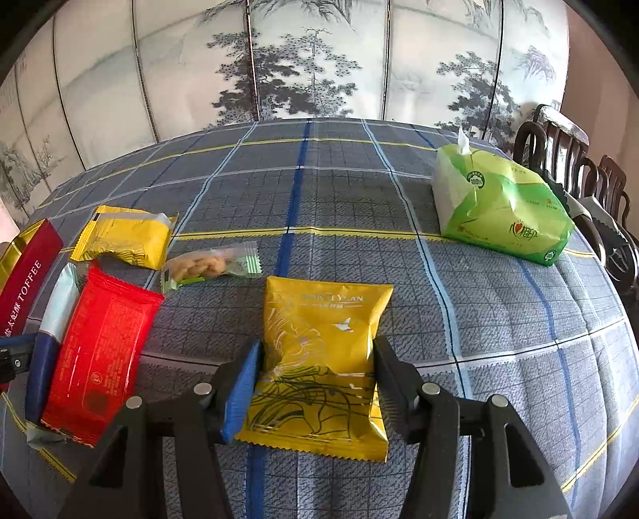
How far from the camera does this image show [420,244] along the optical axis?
17.7cm

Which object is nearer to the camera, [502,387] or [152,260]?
[502,387]

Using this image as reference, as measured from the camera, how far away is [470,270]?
0.521 feet

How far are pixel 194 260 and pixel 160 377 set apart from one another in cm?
8.0

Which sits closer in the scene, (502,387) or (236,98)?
(502,387)

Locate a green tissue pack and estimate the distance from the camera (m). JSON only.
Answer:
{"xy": [499, 208], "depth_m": 0.142}

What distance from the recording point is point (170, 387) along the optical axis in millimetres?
110

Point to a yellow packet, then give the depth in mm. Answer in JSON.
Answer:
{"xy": [324, 343], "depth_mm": 105}

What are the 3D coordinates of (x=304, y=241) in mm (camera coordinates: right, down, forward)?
(-7, -25, 179)

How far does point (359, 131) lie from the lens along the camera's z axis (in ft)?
1.167

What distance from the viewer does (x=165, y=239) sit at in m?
0.183

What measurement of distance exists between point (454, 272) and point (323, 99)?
2.913 feet

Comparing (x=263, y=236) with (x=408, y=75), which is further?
(x=408, y=75)

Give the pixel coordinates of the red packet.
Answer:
[100,351]

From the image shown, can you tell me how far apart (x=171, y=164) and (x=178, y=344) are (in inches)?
12.54

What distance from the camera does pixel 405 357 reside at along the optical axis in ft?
0.391

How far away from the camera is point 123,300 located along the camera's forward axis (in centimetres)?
12.2

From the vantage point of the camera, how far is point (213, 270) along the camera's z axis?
0.154 meters

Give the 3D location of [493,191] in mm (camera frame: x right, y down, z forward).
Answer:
(136, -64, 143)

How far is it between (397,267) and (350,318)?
0.067 metres
